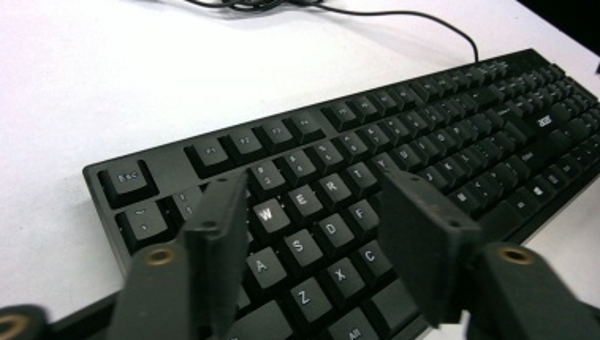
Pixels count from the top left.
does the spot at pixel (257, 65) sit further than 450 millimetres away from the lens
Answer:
No
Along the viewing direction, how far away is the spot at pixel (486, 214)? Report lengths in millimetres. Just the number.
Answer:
194
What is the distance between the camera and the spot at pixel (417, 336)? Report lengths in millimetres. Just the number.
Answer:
144
